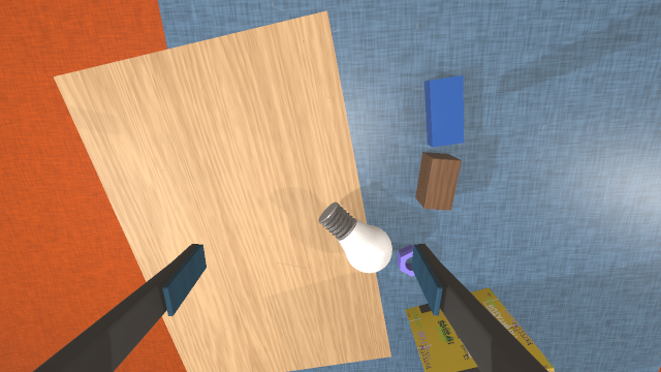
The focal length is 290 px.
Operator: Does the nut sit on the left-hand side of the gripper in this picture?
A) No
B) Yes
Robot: A) No
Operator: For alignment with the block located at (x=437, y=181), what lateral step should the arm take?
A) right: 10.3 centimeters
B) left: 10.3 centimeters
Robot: A) right: 10.3 centimeters
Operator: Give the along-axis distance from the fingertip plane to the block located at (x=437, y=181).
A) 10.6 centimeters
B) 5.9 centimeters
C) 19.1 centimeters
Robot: A) 10.6 centimeters
